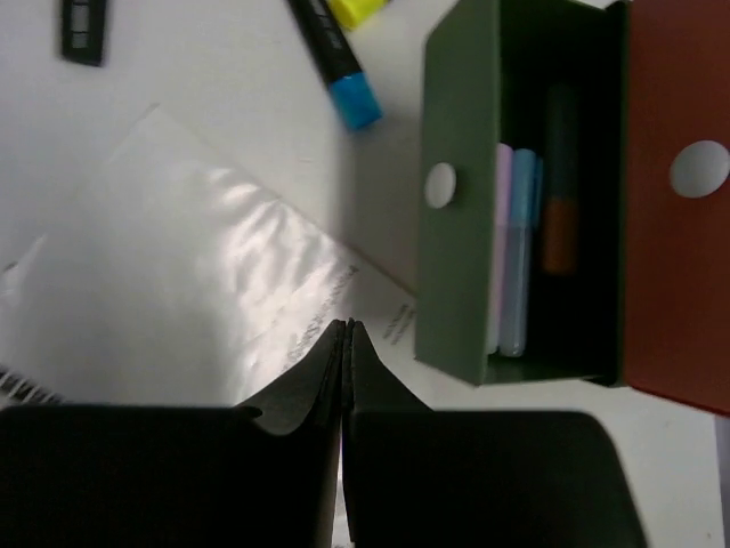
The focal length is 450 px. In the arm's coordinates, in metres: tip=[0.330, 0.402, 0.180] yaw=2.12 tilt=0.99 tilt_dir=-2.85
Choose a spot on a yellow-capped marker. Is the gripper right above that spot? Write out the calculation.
Yellow-capped marker: pixel (354, 17)
Where the gripper would land: (271, 316)
Error right in the image ≈ 0.049 m
Error up in the image ≈ 0.205 m
Image right, in the arm's axes = (cos(yaw), sin(yaw)) = (cos(2.12), sin(2.12)) = (-0.522, 0.853)
Image up, in the arm's axes = (-sin(yaw), cos(yaw)) = (-0.853, -0.522)
Move = error right × image right + error up × image up = 0.049 × (-0.522, 0.853) + 0.205 × (-0.853, -0.522) = (-0.200, -0.065) m
New position = tip + move = (0.330, 0.402) + (-0.200, -0.065) = (0.130, 0.337) m
Length of the move = √((-0.200)² + (-0.065)²) = 0.210 m
Lined up (within 0.02 m)? 0.210 ≥ 0.02, so no
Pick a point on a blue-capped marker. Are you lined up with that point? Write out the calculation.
Blue-capped marker: pixel (338, 65)
Where the gripper would land: (271, 316)
Error right in the image ≈ 0.038 m
Error up in the image ≈ 0.168 m
Image right, in the arm's axes = (cos(yaw), sin(yaw)) = (cos(2.12), sin(2.12)) = (-0.522, 0.853)
Image up, in the arm's axes = (-sin(yaw), cos(yaw)) = (-0.853, -0.522)
Move = error right × image right + error up × image up = 0.038 × (-0.522, 0.853) + 0.168 × (-0.853, -0.522) = (-0.163, -0.055) m
New position = tip + move = (0.330, 0.402) + (-0.163, -0.055) = (0.167, 0.347) m
Length of the move = √((-0.163)² + (-0.055)²) = 0.172 m
Lined up (within 0.02 m)? 0.172 ≥ 0.02, so no
